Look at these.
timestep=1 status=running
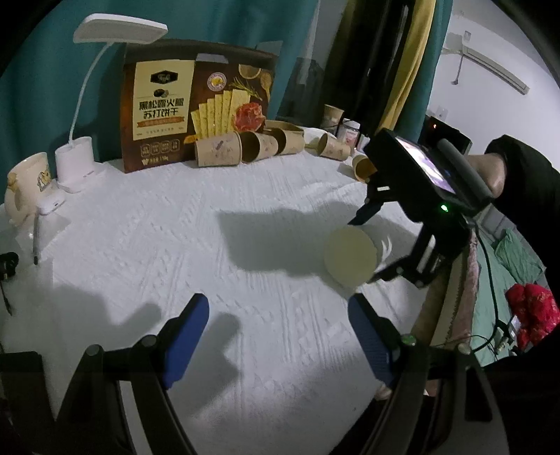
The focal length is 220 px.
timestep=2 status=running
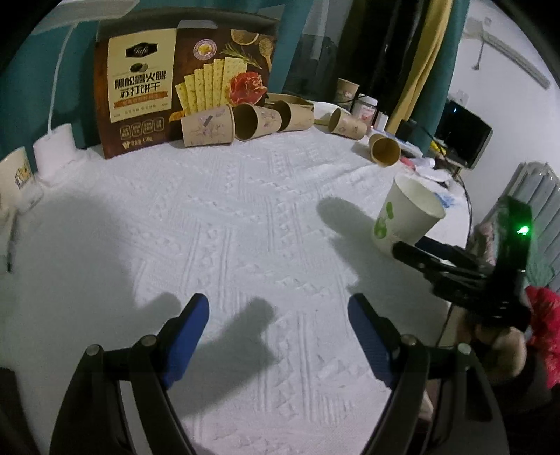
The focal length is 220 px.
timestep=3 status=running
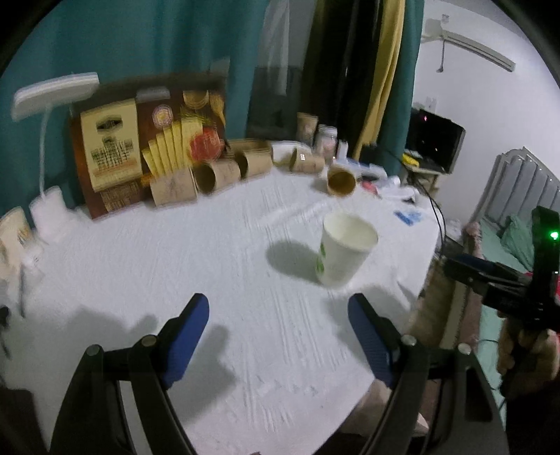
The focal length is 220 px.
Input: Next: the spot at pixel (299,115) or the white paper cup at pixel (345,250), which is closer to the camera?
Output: the white paper cup at pixel (345,250)
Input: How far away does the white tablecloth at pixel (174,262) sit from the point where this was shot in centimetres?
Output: ~27.8 centimetres
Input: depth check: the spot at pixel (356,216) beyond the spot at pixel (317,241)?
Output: no
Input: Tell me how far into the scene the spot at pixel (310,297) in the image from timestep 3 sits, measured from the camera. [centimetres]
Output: ~26.4 centimetres
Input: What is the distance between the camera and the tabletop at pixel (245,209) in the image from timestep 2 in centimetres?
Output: ~24.4 centimetres
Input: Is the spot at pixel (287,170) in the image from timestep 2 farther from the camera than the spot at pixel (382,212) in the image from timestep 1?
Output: no
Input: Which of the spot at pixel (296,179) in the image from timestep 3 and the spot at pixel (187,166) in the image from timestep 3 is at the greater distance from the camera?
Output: the spot at pixel (296,179) in the image from timestep 3
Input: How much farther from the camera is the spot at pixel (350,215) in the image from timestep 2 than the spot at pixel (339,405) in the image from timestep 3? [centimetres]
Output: 12.2 centimetres
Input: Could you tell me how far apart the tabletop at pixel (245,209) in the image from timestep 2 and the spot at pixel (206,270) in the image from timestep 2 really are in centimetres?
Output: ~9.1 centimetres
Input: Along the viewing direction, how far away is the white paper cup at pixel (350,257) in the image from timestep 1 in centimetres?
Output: ~22.8 centimetres
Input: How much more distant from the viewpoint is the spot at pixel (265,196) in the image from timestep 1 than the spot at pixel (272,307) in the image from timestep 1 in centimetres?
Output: ~15.4 centimetres
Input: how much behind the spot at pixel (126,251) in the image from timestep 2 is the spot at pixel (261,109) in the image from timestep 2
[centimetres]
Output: ~17.2 centimetres
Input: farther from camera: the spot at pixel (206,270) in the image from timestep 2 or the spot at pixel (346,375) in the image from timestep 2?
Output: the spot at pixel (206,270) in the image from timestep 2
